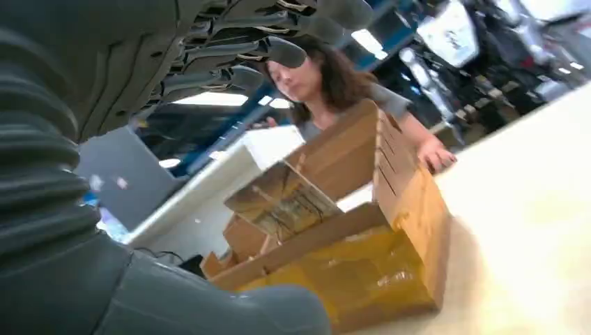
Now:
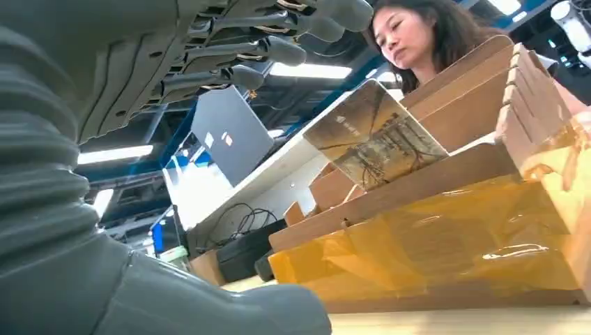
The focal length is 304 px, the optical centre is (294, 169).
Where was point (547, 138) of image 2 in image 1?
[404, 187]
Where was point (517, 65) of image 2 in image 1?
[381, 131]
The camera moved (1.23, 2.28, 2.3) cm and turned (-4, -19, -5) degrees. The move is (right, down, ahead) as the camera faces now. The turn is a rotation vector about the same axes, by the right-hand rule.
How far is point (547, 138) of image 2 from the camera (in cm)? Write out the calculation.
In image 1: (404, 187)
Lens distortion: small
Corrected for the turn = (404, 187) rotated by (4, 19, 5) degrees = (537, 184)
Disparity in y = 184 − 138 = 46 px
Pixels from centre = 184 − 169 = 15 px
Depth = (focal length × move down − pixels from centre × move ahead) ÷ disparity = (304 × 2.28 − 15 × 2.3) ÷ 46 = (693.12 − 34.5) ÷ 46 = 658.62 ÷ 46 = 14.3 cm
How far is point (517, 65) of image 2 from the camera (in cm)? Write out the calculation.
In image 1: (381, 131)
Lens distortion: small
Corrected for the turn = (381, 131) rotated by (4, 19, 5) degrees = (513, 115)
Disparity in y = 115 − 65 = 50 px
Pixels from centre = 115 − 169 = -54 px
Depth = (focal length × move down − pixels from centre × move ahead) ÷ disparity = (304 × 2.28 − (-54) × 2.3) ÷ 50 = (693.12 − (-124.2)) ÷ 50 = 817.32 ÷ 50 = 16.3 cm
